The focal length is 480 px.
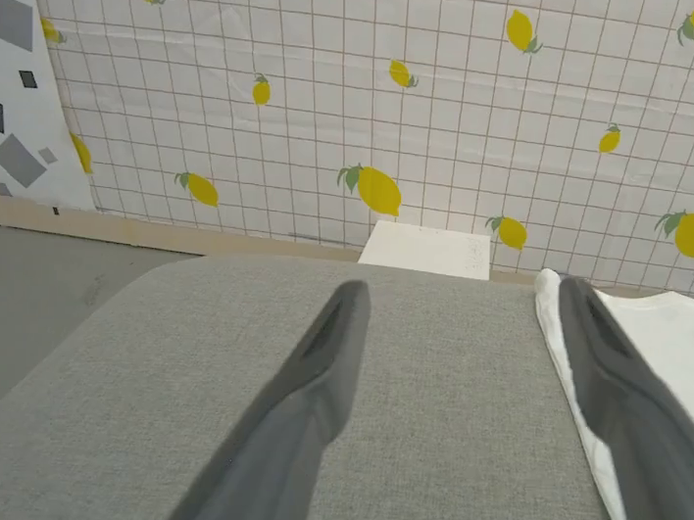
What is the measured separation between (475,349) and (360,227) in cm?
65.8

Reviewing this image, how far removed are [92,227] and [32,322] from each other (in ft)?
0.835

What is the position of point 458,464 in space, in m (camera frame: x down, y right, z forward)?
(0.107, 0.057, 0.244)

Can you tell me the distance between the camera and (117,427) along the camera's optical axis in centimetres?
28.7

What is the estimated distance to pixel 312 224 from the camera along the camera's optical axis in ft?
3.250

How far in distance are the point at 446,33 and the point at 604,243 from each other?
472 millimetres

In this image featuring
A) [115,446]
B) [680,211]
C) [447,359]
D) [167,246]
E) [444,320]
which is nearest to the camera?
[115,446]

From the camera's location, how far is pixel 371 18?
2.487 ft

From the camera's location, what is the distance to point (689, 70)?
0.661 m

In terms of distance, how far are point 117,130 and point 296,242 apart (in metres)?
0.381

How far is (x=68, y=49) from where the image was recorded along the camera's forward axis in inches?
36.12

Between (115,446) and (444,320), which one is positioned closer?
(115,446)

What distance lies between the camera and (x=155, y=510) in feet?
0.789

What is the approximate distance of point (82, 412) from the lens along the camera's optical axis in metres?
0.299

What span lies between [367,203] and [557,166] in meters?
0.357

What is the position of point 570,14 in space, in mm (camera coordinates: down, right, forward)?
(-372, 332, 674)

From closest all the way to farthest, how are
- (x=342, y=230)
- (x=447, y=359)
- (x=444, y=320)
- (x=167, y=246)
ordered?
(x=447, y=359)
(x=444, y=320)
(x=342, y=230)
(x=167, y=246)

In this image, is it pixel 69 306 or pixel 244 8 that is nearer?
pixel 244 8

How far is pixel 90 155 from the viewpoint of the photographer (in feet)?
3.386

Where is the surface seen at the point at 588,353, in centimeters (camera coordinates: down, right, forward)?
(2.1, 5.3, 10.0)

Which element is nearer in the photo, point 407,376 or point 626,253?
point 407,376

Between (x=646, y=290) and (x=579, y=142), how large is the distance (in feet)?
1.127

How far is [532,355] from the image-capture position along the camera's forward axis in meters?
0.311
